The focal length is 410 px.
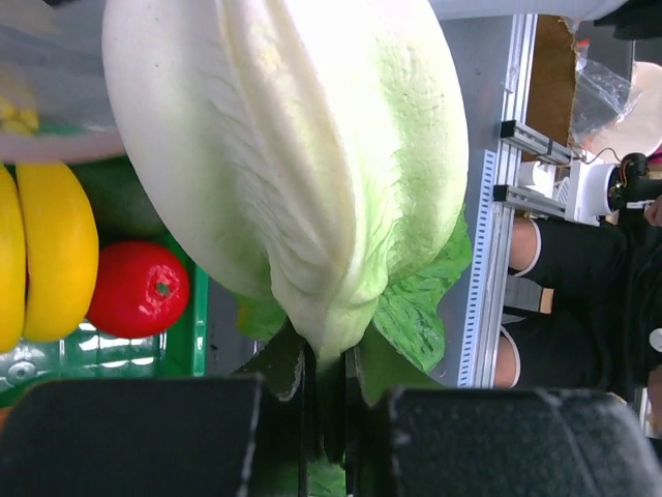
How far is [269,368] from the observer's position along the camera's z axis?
0.081 metres

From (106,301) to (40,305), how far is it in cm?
4.1

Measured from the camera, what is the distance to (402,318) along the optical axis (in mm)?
152

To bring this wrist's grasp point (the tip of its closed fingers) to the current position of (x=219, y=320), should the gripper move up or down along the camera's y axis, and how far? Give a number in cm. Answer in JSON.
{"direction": "down", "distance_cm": 5.3}

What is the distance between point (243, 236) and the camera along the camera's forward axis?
0.100m

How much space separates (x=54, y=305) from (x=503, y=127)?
702 mm

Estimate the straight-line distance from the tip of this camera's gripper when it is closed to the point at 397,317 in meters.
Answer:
0.025

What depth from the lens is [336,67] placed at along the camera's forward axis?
0.251ft

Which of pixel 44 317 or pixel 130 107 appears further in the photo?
pixel 44 317

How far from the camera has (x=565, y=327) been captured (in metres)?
0.920

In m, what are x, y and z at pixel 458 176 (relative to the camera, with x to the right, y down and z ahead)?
(0.031, -0.019, 0.102)

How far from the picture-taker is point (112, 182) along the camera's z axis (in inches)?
11.35

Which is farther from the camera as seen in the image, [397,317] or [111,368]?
[111,368]

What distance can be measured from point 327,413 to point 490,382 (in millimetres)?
787

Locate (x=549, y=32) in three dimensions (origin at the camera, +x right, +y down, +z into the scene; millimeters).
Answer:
(565, -577, 1063)

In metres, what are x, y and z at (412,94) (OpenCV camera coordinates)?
(0.017, -0.034, 0.089)

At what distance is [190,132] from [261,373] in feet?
0.172

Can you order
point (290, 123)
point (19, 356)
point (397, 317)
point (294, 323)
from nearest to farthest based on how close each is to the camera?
1. point (290, 123)
2. point (294, 323)
3. point (397, 317)
4. point (19, 356)

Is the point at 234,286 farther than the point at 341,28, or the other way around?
the point at 234,286

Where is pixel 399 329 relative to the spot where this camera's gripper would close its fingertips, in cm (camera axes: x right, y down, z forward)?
(2.5, 1.1, 0.3)

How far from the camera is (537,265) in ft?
2.776

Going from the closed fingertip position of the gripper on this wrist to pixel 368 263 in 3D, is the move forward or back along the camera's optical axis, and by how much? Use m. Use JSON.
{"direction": "back", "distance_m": 0.059}

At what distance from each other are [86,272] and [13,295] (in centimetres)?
3.8

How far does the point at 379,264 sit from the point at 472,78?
0.654 m

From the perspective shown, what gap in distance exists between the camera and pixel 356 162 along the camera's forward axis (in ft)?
0.264

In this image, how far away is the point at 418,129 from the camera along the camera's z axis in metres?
0.094

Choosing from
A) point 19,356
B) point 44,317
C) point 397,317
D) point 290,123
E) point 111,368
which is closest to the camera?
point 290,123
